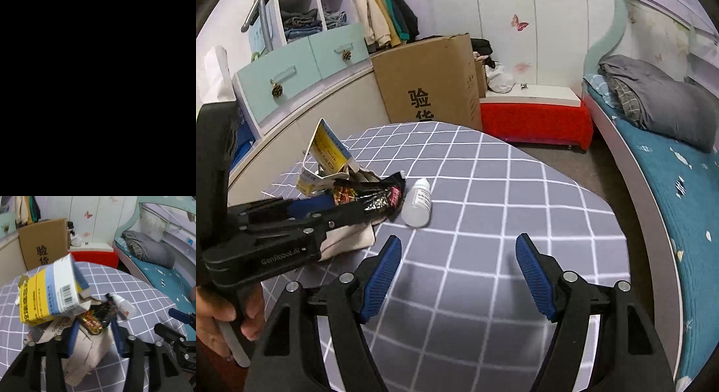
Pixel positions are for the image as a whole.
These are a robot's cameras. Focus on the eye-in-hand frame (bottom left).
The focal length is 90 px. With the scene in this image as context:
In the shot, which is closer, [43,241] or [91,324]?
[91,324]

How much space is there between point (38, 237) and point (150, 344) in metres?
0.932

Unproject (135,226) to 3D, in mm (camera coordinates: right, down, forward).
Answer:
(695, -1239, 1270)

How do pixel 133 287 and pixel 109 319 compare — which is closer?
pixel 109 319

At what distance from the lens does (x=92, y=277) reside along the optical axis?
231 mm

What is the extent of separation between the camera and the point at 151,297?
21.3 cm

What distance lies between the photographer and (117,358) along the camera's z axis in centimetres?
11.4

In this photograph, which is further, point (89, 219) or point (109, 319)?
point (89, 219)

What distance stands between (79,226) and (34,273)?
4.492 feet

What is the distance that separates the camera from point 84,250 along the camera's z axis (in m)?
1.203

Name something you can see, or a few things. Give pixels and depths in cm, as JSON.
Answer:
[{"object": "dark snack wrapper", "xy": [98, 314], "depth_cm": 12.3}]

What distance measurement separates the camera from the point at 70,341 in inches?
2.87

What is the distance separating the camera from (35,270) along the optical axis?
0.225 meters

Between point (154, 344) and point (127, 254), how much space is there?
1.317 m

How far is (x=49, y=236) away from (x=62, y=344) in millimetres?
857

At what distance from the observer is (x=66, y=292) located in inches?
2.91

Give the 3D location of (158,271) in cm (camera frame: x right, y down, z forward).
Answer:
(77.8, -29.3, 99.8)

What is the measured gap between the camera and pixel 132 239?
1123 mm
